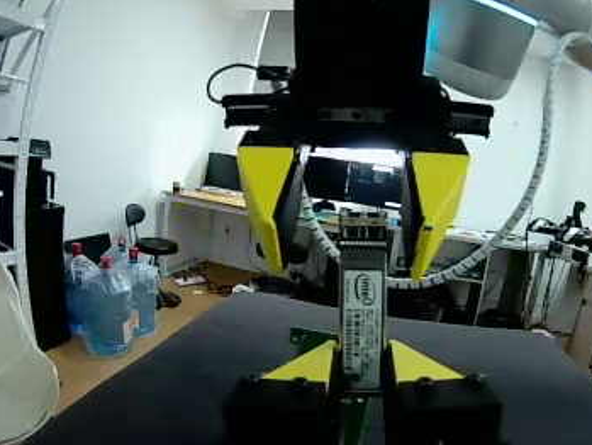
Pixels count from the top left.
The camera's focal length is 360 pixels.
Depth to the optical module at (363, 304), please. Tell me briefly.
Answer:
The camera is separated from the optical module at (363, 304) by 0.10 m.
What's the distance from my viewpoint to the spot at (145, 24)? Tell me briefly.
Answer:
The camera is separated from the spot at (145, 24) by 2.17 m.
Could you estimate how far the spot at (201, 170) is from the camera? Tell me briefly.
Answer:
The range from the camera to the spot at (201, 170) is 3.38 m.
